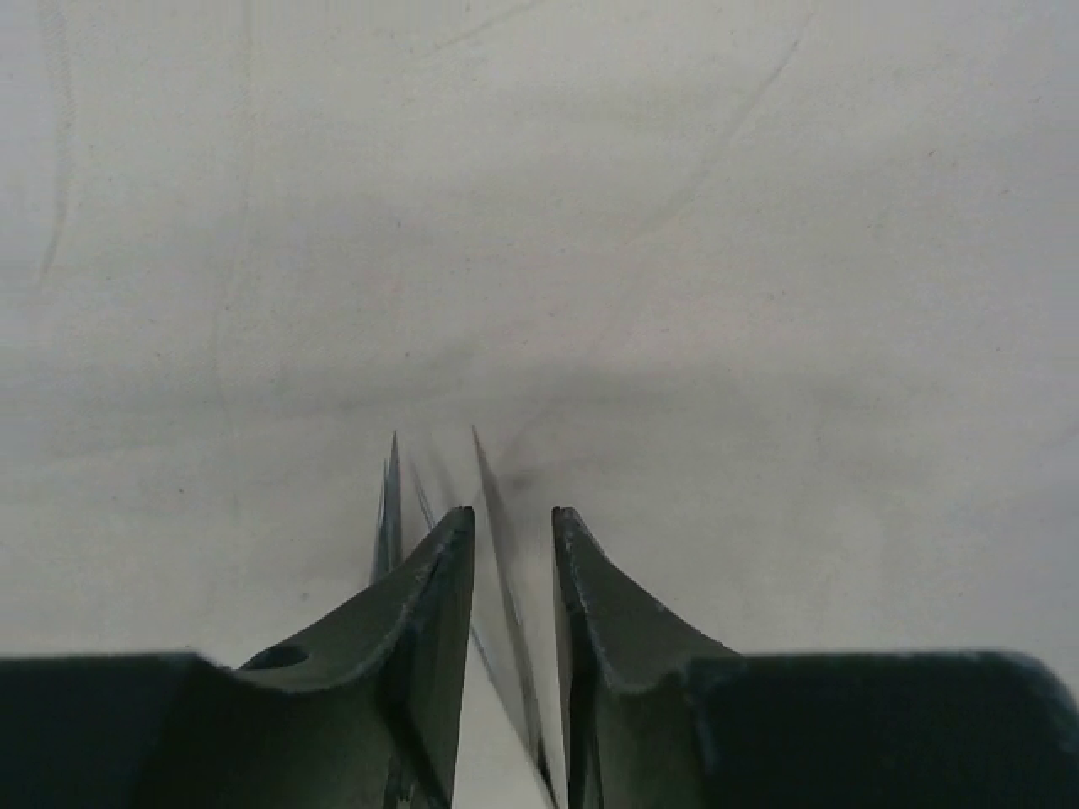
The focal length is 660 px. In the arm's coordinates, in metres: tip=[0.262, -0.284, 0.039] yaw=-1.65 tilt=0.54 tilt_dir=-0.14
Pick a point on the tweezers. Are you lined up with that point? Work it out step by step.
Tweezers: pixel (489, 506)
Where the gripper would land: (514, 480)
Error right in the image ≈ -0.006 m
Error up in the image ≈ -0.008 m
Image right, in the arm's axes = (cos(yaw), sin(yaw)) = (cos(-1.65), sin(-1.65)) = (-0.079, -0.997)
Image up, in the arm's axes = (-sin(yaw), cos(yaw)) = (0.997, -0.079)
Move = error right × image right + error up × image up = -0.006 × (-0.079, -0.997) + (-0.008) × (0.997, -0.079) = (-0.008, 0.007) m
Goal = tip + move = (0.262, -0.284) + (-0.008, 0.007) = (0.254, -0.277) m
Length of the move = √((-0.008)² + 0.007²) = 0.011 m
Lined up (within 0.02 m)? 0.011 < 0.02, so yes
